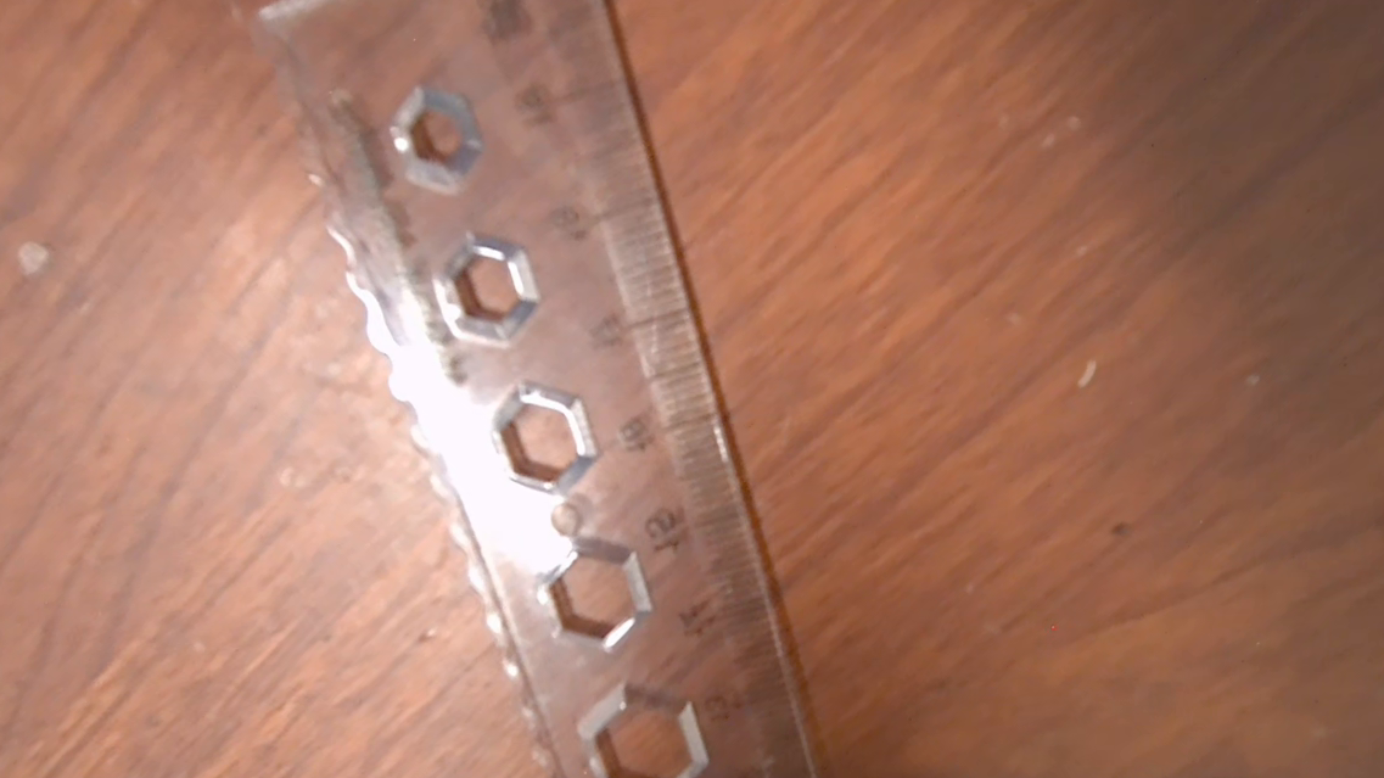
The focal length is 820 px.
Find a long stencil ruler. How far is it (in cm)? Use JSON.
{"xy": [455, 77], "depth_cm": 7.6}
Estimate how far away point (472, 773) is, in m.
0.098
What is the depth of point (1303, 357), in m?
0.081
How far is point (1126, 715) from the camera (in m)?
0.093
